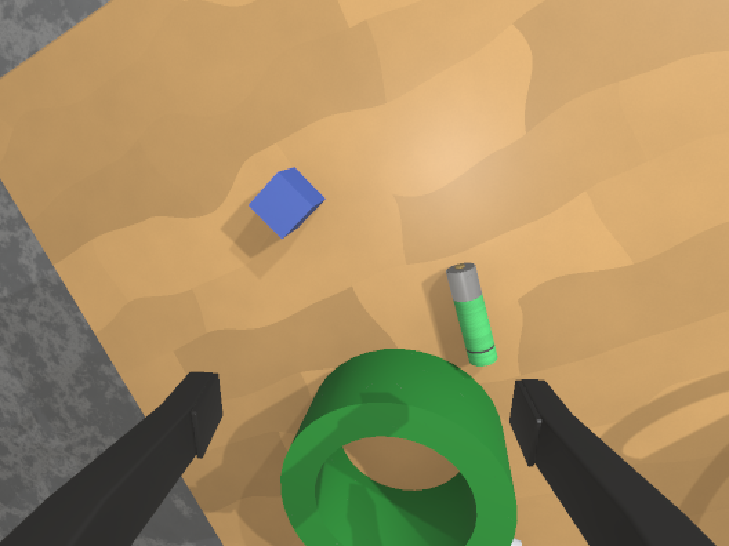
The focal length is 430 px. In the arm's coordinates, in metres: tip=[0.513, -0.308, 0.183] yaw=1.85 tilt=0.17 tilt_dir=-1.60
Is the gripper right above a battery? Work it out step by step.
Battery: pixel (471, 315)
Where the gripper would land: (398, 289)
Error right in the picture ≈ 0.037 m
Error up in the picture ≈ -0.004 m
Picture right, in the arm's axes = (cos(yaw), sin(yaw)) = (cos(1.85), sin(1.85)) = (-0.276, 0.961)
Picture up, in the arm's axes = (-sin(yaw), cos(yaw)) = (-0.961, -0.276)
Move = error right * picture right + error up * picture up = 0.037 * (-0.276, 0.961) + (-0.004) * (-0.961, -0.276) = (-0.006, 0.037) m
Target = tip + move = (0.513, -0.308) + (-0.006, 0.037) = (0.507, -0.271) m
Distance to move = sqrt((-0.006)^2 + 0.037^2) = 0.037 m
Lined up (within 0.02 m)? 0.037 >= 0.02, so no
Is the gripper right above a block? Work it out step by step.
Block: pixel (286, 201)
Where the gripper would land: (398, 289)
Error right in the picture ≈ -0.050 m
Error up in the picture ≈ 0.048 m
Picture right, in the arm's axes = (cos(yaw), sin(yaw)) = (cos(1.85), sin(1.85)) = (-0.276, 0.961)
Picture up, in the arm's axes = (-sin(yaw), cos(yaw)) = (-0.961, -0.276)
Move = error right * picture right + error up * picture up = -0.050 * (-0.276, 0.961) + 0.048 * (-0.961, -0.276) = (-0.032, -0.061) m
Target = tip + move = (0.513, -0.308) + (-0.032, -0.061) = (0.481, -0.369) m
Distance to move = sqrt((-0.032)^2 + (-0.061)^2) = 0.069 m
Lined up (within 0.02 m)? 0.069 >= 0.02, so no
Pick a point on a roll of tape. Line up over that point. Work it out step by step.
Roll of tape: pixel (385, 516)
Where the gripper would land: (398, 289)
Error right in the picture ≈ 0.000 m
Error up in the picture ≈ -0.127 m
Picture right, in the arm's axes = (cos(yaw), sin(yaw)) = (cos(1.85), sin(1.85)) = (-0.276, 0.961)
Picture up, in the arm's axes = (-sin(yaw), cos(yaw)) = (-0.961, -0.276)
Move = error right * picture right + error up * picture up = 0.000 * (-0.276, 0.961) + (-0.127) * (-0.961, -0.276) = (0.122, 0.035) m
Target = tip + move = (0.513, -0.308) + (0.122, 0.035) = (0.635, -0.273) m
Distance to move = sqrt(0.122^2 + 0.035^2) = 0.127 m
Already lined up (within 0.02 m)? 0.127 >= 0.02, so no
